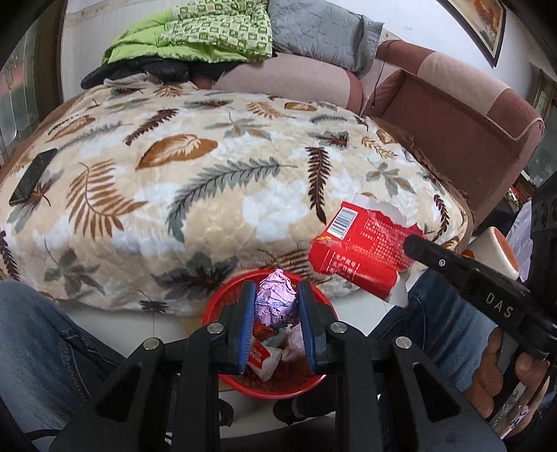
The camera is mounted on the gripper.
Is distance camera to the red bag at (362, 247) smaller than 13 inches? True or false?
true
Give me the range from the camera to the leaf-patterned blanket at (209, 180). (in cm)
Estimated at 30.5 centimetres.
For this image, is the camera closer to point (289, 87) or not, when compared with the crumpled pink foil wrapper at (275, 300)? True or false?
false
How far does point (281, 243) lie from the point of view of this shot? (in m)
The camera is 0.315 metres from point (281, 243).
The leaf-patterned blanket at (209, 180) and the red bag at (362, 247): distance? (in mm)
That's roughly 242 millimetres.
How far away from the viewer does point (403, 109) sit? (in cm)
Estimated at 80.1 centimetres.
